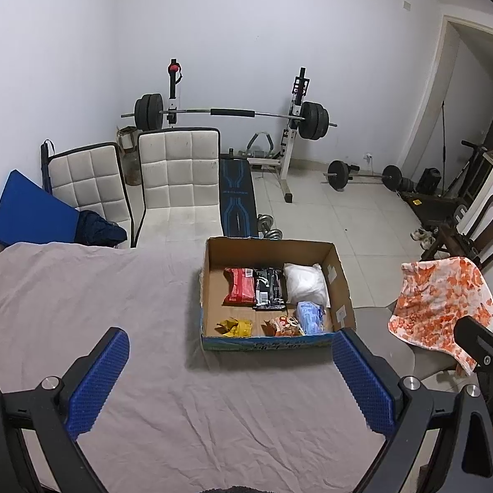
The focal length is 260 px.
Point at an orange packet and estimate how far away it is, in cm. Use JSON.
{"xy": [285, 325], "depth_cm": 54.9}
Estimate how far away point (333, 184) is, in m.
2.25
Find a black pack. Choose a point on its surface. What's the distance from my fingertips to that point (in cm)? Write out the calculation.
Where the fingertips would meet: pixel (228, 318), depth ≈ 13.1 cm
Black pack: pixel (269, 288), depth ≈ 64.4 cm
Forward = object depth - fingertip depth = 64.4 - 13.1 = 51.3 cm
Right of the fingertips ≈ 10.3 cm
Down from the fingertips ≈ 5.8 cm
Total distance = sqrt(forward^2 + right^2 + down^2) = sqrt(51.3^2 + 10.3^2 + 5.8^2) = 52.6 cm
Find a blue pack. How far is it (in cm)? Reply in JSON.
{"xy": [309, 318], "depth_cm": 55.9}
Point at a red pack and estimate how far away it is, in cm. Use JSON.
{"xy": [238, 285], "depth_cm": 63.1}
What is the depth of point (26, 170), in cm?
80.5
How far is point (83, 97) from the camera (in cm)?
115.8
